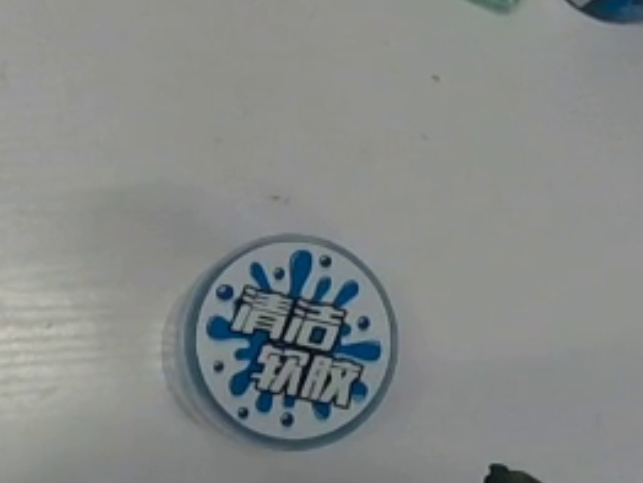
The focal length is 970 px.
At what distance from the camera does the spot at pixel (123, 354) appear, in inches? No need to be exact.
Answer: 13 inches
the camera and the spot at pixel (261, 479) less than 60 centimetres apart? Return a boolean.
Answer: True
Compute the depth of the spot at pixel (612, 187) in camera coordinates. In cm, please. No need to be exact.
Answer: 39 centimetres
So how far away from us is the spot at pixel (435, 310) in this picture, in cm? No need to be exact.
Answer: 37 centimetres
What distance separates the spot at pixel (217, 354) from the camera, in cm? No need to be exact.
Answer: 27 centimetres
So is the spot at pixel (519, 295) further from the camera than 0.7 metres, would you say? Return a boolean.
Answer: False
